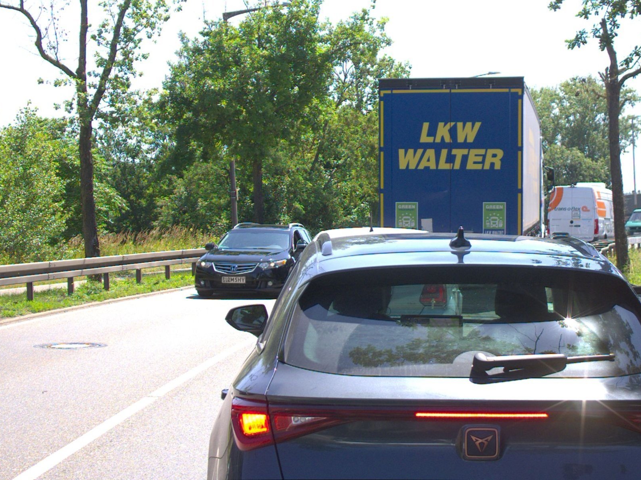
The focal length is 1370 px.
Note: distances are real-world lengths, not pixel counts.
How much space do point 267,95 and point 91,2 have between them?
1061cm

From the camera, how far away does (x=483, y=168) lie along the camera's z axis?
2400 centimetres

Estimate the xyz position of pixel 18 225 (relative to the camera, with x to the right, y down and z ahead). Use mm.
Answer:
(-7969, -384, 36279)

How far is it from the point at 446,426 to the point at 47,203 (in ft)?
118

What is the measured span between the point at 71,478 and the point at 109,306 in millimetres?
15102

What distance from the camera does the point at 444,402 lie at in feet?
13.1

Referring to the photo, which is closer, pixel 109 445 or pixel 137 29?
pixel 109 445

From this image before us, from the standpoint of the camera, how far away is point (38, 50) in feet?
90.6

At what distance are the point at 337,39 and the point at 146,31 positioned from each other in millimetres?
12090

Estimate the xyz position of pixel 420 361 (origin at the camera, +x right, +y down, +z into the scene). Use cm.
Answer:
(30, 36, 412)

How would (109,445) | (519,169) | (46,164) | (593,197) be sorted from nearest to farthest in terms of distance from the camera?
(109,445)
(519,169)
(46,164)
(593,197)

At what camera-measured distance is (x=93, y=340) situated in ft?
55.5

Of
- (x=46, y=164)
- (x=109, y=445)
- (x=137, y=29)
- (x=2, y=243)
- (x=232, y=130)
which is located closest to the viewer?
(x=109, y=445)

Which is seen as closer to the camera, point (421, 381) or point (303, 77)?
point (421, 381)

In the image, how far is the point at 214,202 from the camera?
55921 mm

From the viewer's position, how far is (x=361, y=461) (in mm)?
3916

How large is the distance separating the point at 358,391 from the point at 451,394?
0.28m

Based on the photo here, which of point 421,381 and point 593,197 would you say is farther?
point 593,197

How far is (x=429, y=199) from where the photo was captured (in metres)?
24.2

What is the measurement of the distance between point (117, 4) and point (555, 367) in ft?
79.9

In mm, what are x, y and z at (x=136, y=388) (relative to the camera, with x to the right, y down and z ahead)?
(-1635, 1313, 12251)

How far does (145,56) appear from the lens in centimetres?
2929

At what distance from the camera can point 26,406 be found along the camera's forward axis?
36.6 ft
